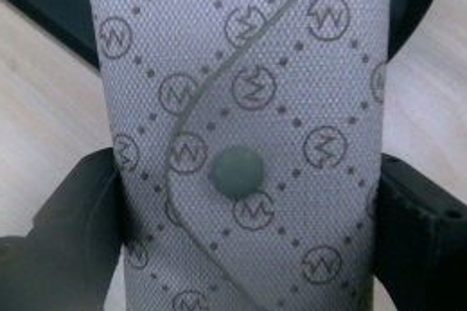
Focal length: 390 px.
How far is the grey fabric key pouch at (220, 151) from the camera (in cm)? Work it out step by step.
Real size ≈ 5.5 cm
Edge pixels: (114, 151), (379, 151)
Apparent size = 379 - 114 = 265 px
Depth = focal length · real size / apparent size = 390 · 5.5 / 265 = 8.1 cm
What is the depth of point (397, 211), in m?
0.076
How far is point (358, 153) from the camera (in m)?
0.076
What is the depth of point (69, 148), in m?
0.201
